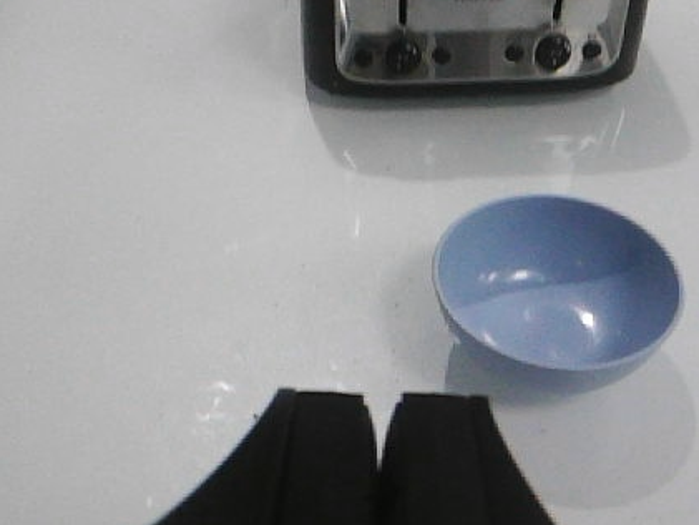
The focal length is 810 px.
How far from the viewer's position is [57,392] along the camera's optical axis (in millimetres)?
470

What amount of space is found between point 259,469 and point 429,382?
1.242 feet

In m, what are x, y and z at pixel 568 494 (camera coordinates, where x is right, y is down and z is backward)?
(0.112, 0.118, -0.411)

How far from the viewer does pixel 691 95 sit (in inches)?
25.74

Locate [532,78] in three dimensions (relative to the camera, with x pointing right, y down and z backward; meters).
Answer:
(0.143, -0.143, -0.632)

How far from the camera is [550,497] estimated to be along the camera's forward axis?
1.348 feet

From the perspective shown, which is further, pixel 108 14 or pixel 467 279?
pixel 108 14

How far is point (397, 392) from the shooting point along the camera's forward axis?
46.1 cm

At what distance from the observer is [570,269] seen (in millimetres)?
499

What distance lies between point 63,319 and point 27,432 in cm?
8.1

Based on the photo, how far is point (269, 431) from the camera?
4.05 inches

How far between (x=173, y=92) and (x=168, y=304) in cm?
24.1

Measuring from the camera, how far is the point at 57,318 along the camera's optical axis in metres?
0.511

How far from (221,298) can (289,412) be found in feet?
1.361

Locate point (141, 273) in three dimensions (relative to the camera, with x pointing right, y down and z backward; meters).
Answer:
(-0.134, 0.007, -0.535)

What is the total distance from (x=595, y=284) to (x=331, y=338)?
164 millimetres

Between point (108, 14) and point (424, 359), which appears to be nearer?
point (424, 359)

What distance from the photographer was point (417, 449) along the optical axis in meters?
0.100

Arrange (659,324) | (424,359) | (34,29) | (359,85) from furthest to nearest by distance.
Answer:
(34,29) > (359,85) > (424,359) > (659,324)

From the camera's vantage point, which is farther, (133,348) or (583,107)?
(583,107)

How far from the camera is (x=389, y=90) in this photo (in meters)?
0.643

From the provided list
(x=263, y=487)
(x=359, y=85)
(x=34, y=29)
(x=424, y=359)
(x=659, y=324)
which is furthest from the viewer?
(x=34, y=29)

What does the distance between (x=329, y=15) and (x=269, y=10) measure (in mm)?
191
